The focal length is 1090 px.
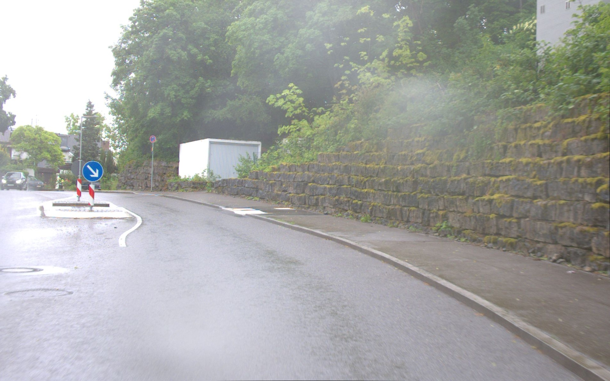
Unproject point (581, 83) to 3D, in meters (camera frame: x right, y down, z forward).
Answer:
(4.78, -1.76, 18.68)

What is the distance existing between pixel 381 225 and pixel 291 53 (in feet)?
98.3

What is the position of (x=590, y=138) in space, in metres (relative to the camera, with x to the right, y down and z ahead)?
(4.71, -0.78, 17.83)

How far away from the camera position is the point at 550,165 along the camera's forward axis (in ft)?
62.2

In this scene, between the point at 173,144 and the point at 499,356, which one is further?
the point at 173,144

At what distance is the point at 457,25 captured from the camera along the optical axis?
173 ft

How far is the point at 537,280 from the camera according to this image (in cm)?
1467

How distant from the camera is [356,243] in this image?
71.9 feet

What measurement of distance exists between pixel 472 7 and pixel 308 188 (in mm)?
17980

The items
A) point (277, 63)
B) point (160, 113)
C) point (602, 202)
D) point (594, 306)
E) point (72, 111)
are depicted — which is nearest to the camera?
point (594, 306)

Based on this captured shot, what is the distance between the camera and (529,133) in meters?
21.0

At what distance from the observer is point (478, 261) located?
17697 mm

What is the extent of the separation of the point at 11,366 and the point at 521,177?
1374 centimetres

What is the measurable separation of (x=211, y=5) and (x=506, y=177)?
4671 centimetres

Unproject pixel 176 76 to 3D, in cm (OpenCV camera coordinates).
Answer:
(-738, -640, 6362)

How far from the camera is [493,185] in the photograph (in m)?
21.9

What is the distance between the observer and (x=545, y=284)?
14.2m

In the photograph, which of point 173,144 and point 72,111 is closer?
point 72,111

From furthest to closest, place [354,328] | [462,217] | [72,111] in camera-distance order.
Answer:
[72,111], [462,217], [354,328]

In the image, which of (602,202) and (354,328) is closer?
(354,328)

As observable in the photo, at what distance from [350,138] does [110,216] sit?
9521mm

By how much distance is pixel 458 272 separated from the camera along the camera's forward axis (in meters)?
15.8

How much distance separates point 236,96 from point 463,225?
45255 mm
